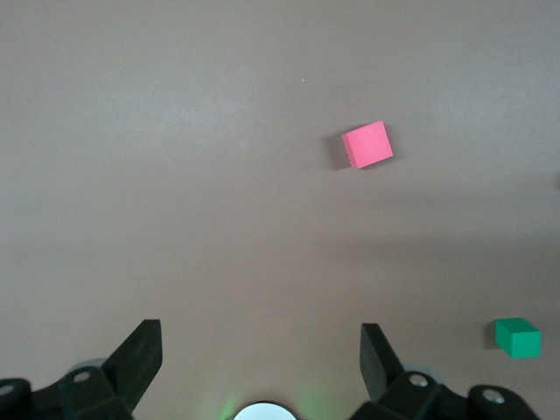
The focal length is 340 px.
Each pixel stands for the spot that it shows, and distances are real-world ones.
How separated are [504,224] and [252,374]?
1.844ft

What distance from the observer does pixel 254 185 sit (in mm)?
614

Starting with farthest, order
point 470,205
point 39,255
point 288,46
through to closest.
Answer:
point 39,255, point 470,205, point 288,46

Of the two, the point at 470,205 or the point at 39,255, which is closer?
the point at 470,205

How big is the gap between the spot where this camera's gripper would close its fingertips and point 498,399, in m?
0.10

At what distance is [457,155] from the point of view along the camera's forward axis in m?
0.59

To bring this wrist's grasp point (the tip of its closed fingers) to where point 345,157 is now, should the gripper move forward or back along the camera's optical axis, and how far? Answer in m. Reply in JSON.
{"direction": "forward", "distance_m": 0.435}

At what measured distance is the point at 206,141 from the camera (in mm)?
602

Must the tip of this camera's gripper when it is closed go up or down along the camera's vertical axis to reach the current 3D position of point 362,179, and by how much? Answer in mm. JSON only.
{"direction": "up", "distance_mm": 123}

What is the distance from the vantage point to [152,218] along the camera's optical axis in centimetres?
63.3

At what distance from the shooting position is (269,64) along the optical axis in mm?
574

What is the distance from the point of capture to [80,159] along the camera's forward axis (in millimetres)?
617

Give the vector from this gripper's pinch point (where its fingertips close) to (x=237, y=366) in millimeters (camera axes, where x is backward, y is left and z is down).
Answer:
(-522, 81, 247)

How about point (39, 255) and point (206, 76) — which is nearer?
point (206, 76)

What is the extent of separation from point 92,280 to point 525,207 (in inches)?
32.49

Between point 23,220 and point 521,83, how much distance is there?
0.93 meters

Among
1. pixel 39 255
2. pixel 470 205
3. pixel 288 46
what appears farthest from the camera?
pixel 39 255

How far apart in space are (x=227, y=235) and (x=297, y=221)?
13.3 centimetres

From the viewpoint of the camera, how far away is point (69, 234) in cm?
64.6

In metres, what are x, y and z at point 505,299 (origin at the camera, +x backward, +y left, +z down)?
(-0.638, -0.422, 0.163)

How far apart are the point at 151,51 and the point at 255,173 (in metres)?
0.27

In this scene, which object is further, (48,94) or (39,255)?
(39,255)

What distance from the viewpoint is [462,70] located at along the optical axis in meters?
0.56

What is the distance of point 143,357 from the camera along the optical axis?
13.1cm

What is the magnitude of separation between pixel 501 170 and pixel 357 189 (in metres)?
0.26

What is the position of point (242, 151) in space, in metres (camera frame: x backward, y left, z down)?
(-0.604, 0.071, -0.110)

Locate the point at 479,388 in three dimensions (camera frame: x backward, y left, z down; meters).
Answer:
(-0.100, -0.058, 0.052)
